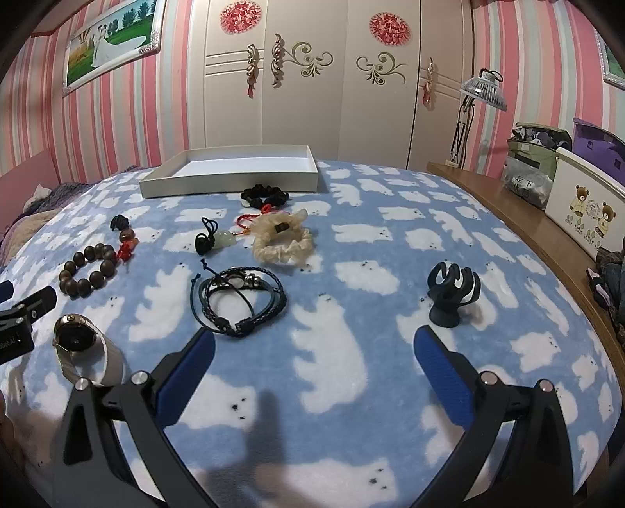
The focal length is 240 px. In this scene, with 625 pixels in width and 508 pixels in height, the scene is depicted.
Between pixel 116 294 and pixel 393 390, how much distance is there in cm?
25.7

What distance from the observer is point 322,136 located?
1134 millimetres

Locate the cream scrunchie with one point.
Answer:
(283,240)

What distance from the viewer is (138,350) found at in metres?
0.138

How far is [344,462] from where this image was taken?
9.6 cm

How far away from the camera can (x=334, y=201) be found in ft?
1.209

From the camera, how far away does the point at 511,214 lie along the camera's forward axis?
42.9 cm

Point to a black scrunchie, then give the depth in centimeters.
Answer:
(266,195), 35.2 centimeters

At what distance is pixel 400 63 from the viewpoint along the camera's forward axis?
88.3cm

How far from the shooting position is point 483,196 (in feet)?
1.627

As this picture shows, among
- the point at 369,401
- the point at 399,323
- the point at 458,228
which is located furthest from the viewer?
the point at 458,228

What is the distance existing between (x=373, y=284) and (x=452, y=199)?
33.9 cm

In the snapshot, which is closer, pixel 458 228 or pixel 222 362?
pixel 222 362

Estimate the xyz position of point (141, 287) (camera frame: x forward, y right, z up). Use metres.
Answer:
(0.190, -0.167, -0.030)

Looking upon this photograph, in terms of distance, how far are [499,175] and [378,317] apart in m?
1.304

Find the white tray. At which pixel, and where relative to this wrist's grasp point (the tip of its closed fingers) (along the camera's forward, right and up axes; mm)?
(231, 184), offset (237, -135, 155)

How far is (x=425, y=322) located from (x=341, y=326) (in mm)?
74

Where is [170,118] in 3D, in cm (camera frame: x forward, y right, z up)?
(143.0, -113.2, 110.0)

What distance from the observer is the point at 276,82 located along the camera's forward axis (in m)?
0.940

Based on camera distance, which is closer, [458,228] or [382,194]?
[458,228]

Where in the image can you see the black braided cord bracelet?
[238,301]
